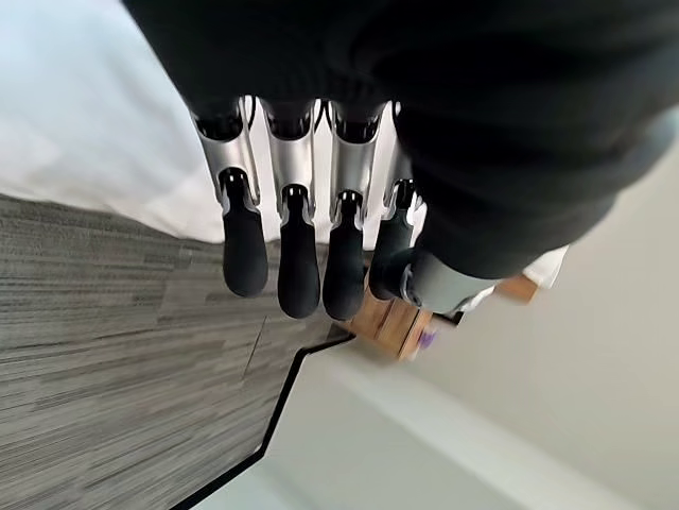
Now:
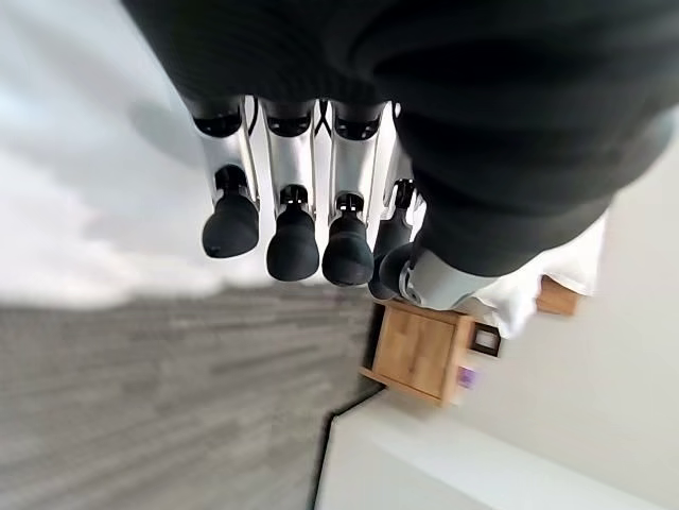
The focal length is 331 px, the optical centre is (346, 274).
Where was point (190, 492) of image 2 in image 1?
[177, 392]
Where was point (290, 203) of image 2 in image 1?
moved
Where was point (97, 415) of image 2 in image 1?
[111, 317]
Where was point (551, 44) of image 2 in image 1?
on the gripper
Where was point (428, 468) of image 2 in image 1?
[377, 406]
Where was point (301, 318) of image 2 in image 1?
hidden
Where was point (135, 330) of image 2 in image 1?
[150, 252]
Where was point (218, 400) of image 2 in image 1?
[210, 321]
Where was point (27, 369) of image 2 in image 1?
[59, 270]
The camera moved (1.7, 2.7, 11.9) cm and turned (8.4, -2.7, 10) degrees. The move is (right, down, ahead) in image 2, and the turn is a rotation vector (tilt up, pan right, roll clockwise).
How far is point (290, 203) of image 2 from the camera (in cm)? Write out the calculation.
Match in image 1: it moved, so can't triangulate
Depth ~ 14.7 cm
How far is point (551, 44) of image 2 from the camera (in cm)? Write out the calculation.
Match in image 1: it moves with the camera, so can't triangulate
Depth ~ 4.7 cm
